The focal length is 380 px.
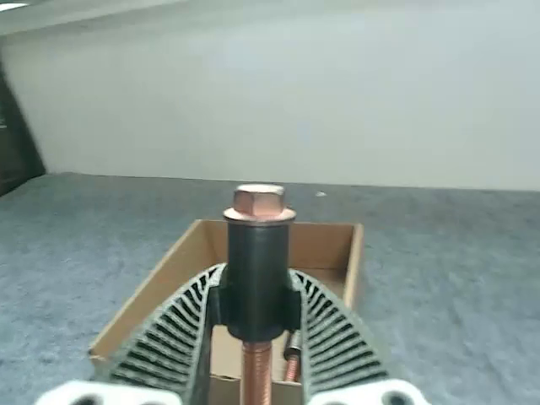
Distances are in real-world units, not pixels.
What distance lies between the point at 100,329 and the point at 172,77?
0.334m

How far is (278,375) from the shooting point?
25.1 cm

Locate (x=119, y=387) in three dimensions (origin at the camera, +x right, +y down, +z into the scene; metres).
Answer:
(-0.031, 0.035, 0.073)

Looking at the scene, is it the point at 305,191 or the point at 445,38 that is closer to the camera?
the point at 445,38

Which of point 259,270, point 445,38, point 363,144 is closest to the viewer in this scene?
point 259,270

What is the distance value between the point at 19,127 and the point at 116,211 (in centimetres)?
29.8

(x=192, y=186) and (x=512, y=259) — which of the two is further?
(x=192, y=186)

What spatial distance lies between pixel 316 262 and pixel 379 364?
0.853 ft

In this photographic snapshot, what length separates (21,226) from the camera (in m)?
0.527

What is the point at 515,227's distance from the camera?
1.176ft

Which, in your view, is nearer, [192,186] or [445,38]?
[445,38]

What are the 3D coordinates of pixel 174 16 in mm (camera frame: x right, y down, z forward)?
(-129, -227, 466)

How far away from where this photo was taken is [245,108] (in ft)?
1.616

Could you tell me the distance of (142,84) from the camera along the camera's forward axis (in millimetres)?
535

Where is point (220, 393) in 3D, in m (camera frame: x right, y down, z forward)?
(-0.033, 0.105, 0.210)

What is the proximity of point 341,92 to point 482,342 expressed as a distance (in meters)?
0.292

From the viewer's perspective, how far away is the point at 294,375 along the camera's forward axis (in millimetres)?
238

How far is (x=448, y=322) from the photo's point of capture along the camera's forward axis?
27.2 cm

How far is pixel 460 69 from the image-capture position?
37.9 cm

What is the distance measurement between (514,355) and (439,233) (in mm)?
144

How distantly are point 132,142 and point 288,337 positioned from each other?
1.485 feet

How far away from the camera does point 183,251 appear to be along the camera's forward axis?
32.3cm

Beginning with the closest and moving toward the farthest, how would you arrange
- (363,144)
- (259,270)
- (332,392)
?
1. (332,392)
2. (259,270)
3. (363,144)
